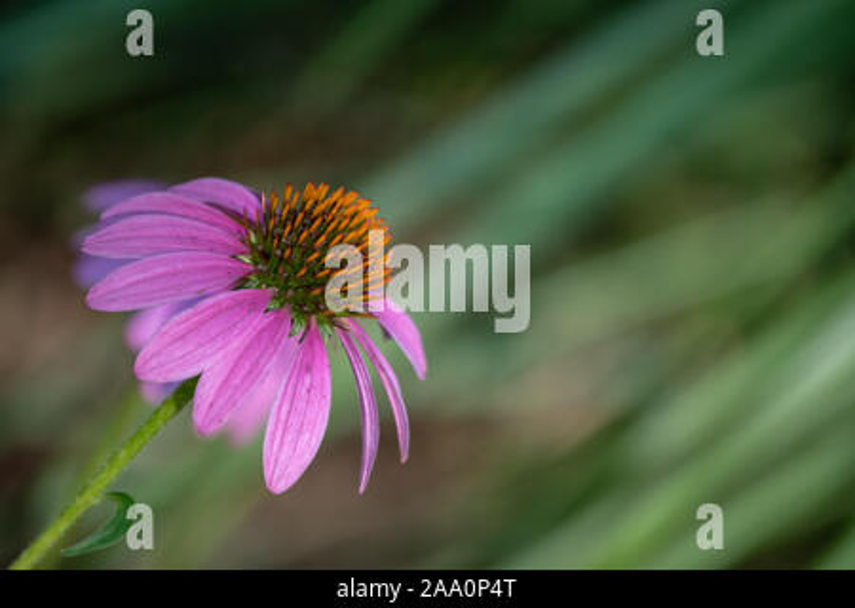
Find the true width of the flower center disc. The physical width of the flower center disc comes out to 1.2 inches.
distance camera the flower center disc The flower center disc is at a depth of 10.9 inches.
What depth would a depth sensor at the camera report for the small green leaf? The small green leaf has a depth from the camera of 9.4 inches.
